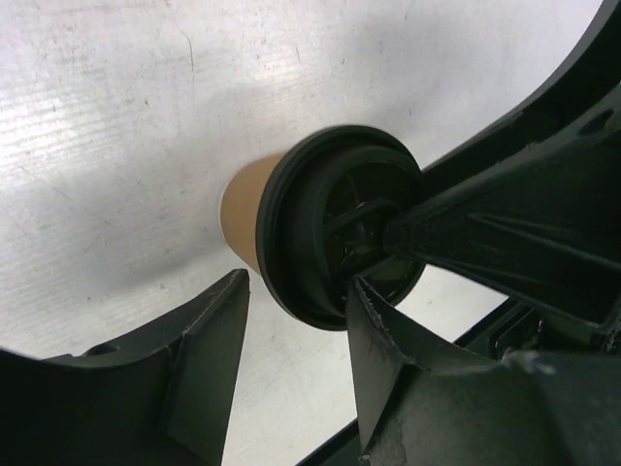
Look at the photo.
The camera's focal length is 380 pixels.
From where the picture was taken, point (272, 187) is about 14.4 cm away.
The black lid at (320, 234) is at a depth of 13.6 cm.
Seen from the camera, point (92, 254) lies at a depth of 19.4 cm.
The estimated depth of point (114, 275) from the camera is 20.1 cm.
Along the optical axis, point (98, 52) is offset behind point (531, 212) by 5.5 cm.
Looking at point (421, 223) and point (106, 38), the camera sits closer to point (421, 223).
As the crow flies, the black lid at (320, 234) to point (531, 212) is 7.2 cm.
